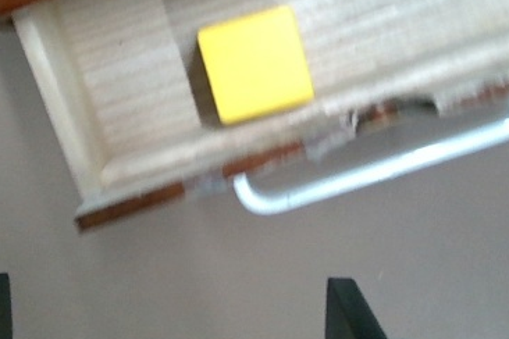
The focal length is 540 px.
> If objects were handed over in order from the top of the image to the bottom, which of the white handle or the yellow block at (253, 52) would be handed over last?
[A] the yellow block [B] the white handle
[B]
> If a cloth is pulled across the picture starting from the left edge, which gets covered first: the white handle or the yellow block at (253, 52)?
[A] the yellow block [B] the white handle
[A]
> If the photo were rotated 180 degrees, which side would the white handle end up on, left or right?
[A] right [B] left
[B]
